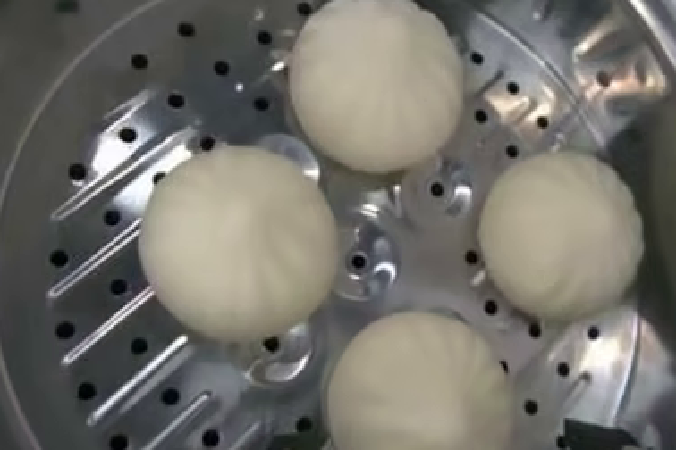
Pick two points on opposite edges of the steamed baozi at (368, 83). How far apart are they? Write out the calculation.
Actual span ≈ 7.2 cm
Endpoints: (288, 83), (464, 83)
Span in the image = 464 − 288 = 176 px
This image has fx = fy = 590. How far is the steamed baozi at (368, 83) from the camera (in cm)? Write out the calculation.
Depth = focal length × actual span / span in the image = 590 × 7.2 / 176 = 24.1 cm
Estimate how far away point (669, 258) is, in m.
0.255
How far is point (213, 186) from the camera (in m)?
0.204
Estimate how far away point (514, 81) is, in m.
0.283
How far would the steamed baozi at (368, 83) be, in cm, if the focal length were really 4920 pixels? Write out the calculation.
Depth = focal length × actual span / span in the image = 4920 × 7.2 / 176 = 201.3 cm
